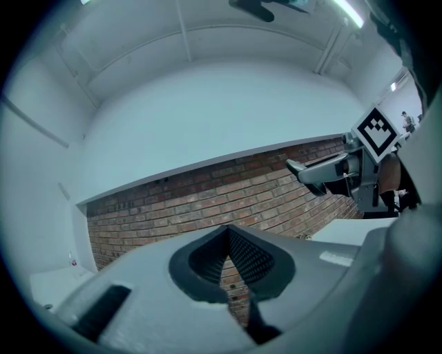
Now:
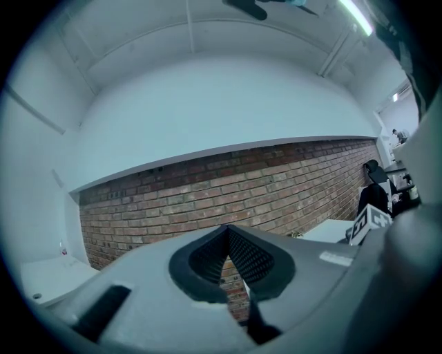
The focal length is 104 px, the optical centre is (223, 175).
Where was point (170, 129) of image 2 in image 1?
[174, 140]
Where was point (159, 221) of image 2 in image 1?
[167, 231]
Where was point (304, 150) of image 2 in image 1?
[308, 151]
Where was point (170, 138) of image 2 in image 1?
[175, 149]
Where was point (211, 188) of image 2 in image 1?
[218, 196]
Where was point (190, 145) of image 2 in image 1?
[195, 155]
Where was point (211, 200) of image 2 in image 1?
[218, 208]
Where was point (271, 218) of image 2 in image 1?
[279, 222]
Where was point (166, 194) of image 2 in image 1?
[173, 204]
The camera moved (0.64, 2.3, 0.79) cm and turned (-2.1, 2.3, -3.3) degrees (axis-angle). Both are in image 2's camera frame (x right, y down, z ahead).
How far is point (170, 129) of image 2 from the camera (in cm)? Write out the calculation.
Match in image 1: (174, 140)
Lens distortion: too large to triangulate
Depth by eye ≈ 57.9 cm
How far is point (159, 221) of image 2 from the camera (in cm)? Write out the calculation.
Match in image 1: (167, 231)
Lens distortion: too large to triangulate
Depth by eye ≈ 58.3 cm
